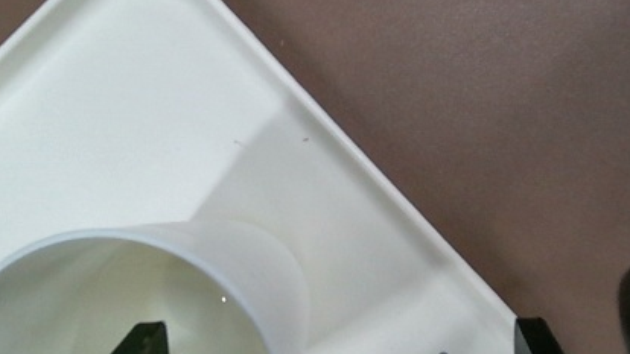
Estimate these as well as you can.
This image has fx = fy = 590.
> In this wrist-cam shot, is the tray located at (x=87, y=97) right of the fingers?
no
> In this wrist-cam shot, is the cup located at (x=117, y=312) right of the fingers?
no
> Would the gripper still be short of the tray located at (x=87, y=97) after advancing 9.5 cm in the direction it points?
no
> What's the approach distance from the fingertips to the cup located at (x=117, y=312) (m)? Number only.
0.022
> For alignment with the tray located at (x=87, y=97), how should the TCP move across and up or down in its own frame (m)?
0.093 to the left; 0.060 up
